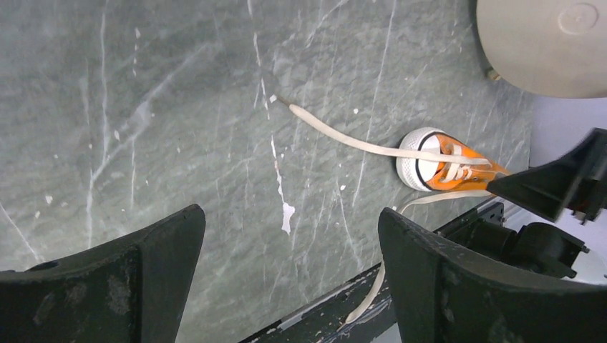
Question: Measure how far the orange shoe seen at x=426, y=175 is from the gripper's fingertips. (in cm)
Answer: The distance separating the orange shoe seen at x=426, y=175 from the fingertips is 30.4 cm.

